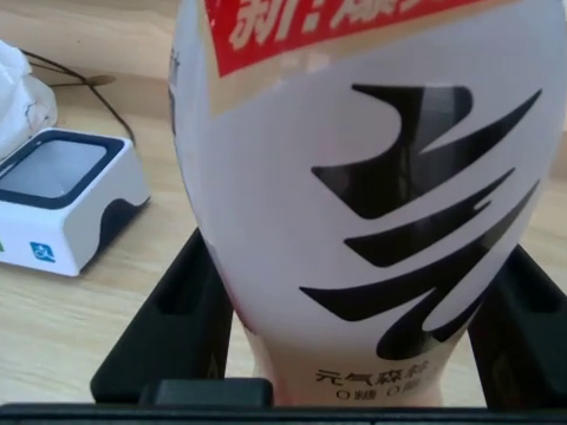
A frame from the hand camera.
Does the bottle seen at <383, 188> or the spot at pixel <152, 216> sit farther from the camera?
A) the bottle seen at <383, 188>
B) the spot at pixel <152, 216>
B
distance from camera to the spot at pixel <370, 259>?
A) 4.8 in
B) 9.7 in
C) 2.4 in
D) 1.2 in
C
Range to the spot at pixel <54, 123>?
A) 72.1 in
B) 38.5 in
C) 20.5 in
C
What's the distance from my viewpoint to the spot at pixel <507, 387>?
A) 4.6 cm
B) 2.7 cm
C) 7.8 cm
C
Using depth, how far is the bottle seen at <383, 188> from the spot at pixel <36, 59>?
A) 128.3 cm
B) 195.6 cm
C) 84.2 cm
C
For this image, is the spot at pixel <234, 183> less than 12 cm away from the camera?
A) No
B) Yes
B
